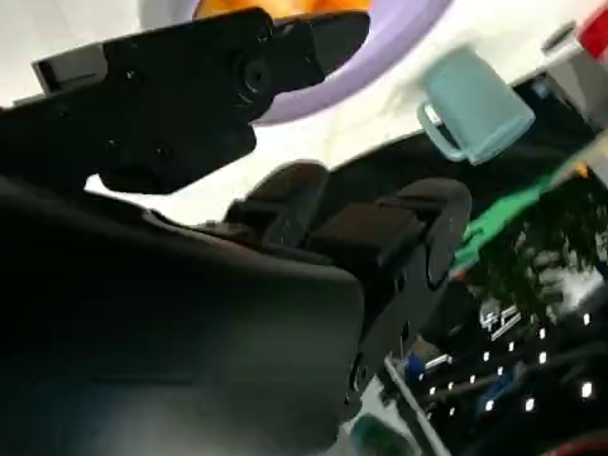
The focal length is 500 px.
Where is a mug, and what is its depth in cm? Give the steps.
Pixel: (482, 111)
Endpoints: (433, 142), (500, 78)
Apparent span = √((500 − 433)² + (142 − 78)²) = 93 px
Physical span ≈ 9.1 cm
Depth = focal length × physical span / apparent span = 500 × 9.1 / 93 = 48.9 cm
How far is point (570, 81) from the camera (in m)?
2.300
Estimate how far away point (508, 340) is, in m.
4.597
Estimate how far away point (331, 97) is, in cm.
35.5
